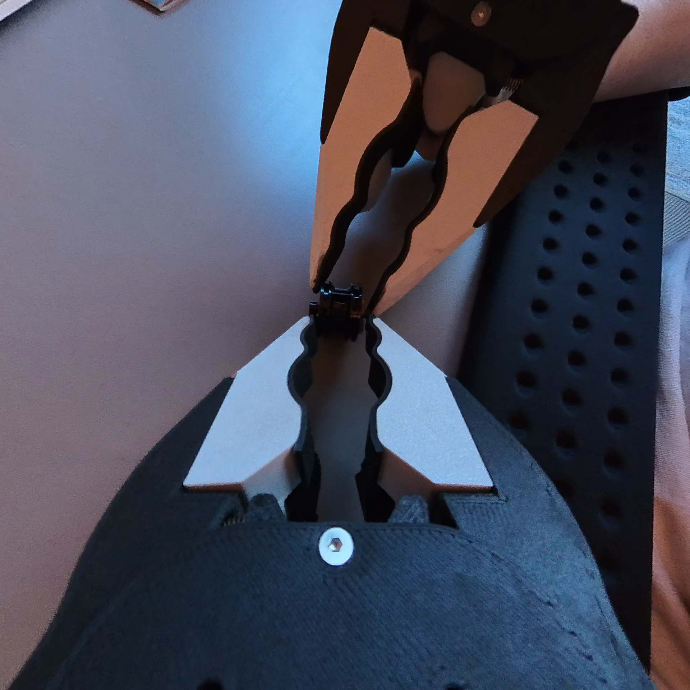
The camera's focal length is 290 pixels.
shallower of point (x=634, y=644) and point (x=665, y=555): Point (x=634, y=644)
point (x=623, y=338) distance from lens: 6 in
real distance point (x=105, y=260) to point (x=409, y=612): 8 in
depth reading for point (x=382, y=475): 3 in
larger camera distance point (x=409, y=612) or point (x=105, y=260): Point (x=105, y=260)
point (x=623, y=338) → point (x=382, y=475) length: 7 in
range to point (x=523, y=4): 4 in
